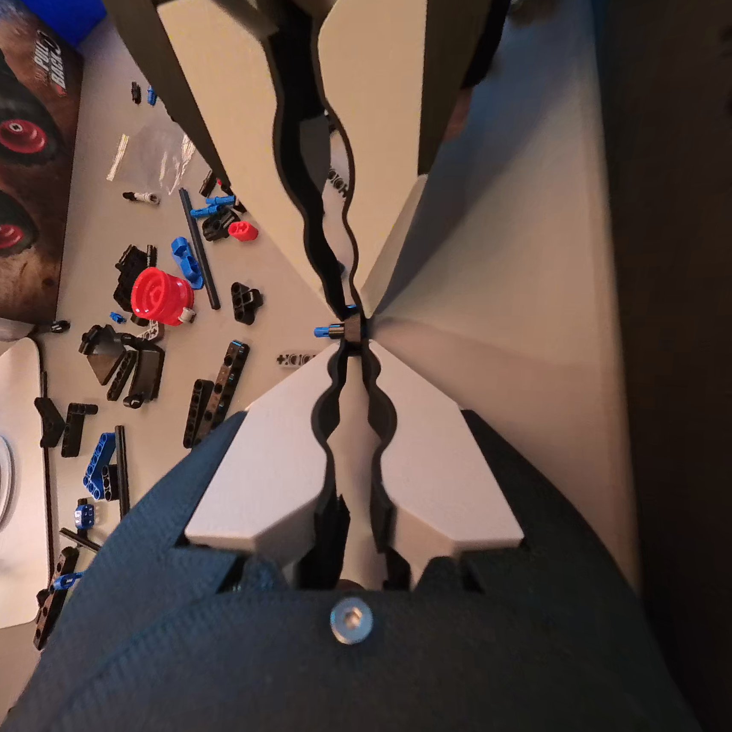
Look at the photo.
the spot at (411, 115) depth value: 8.9cm.
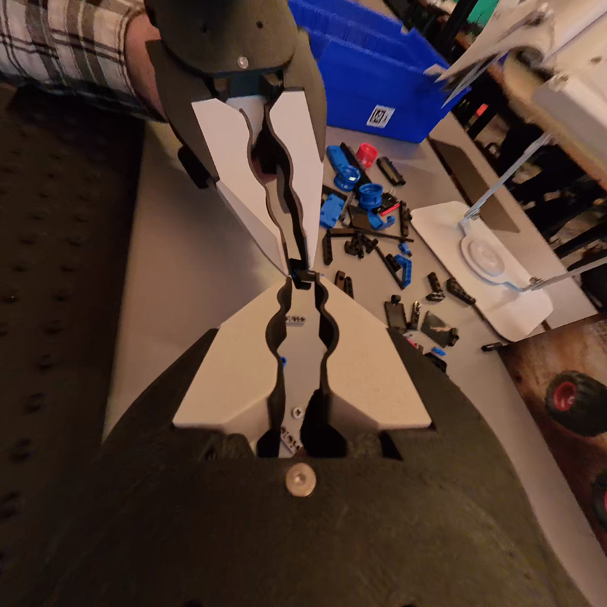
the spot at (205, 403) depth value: 6.7cm.
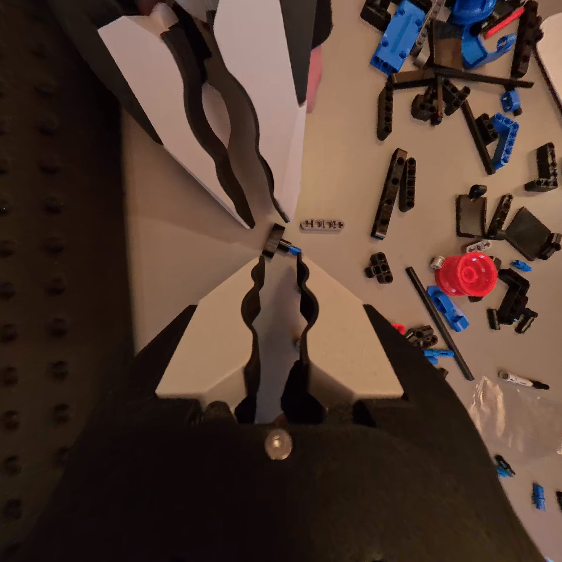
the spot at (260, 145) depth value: 10.9cm.
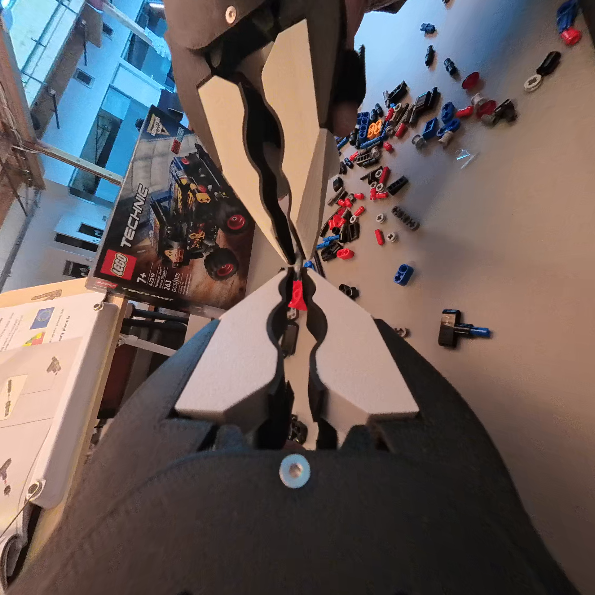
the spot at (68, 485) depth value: 23.7cm.
